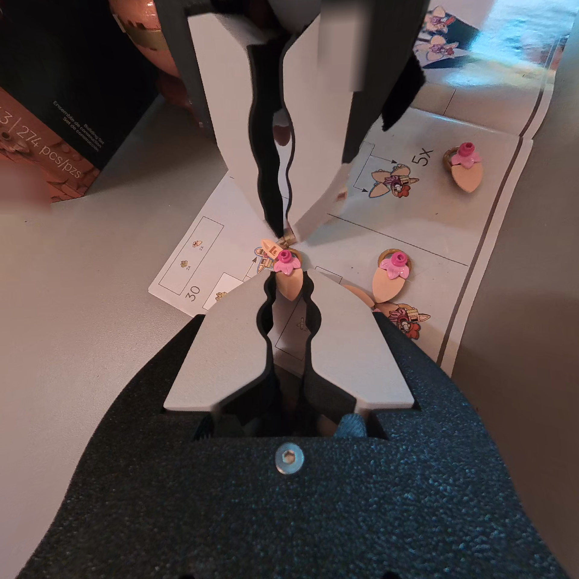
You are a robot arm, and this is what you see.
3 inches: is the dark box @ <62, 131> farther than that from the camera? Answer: yep
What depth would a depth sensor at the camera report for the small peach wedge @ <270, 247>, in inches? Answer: 5.7 inches from the camera.
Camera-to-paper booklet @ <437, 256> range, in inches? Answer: 5.6 inches.
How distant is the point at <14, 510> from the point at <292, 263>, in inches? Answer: Straight line: 7.9 inches.
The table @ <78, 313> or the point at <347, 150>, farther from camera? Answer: The table @ <78, 313>.
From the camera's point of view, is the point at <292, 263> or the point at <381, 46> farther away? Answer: The point at <292, 263> is farther.
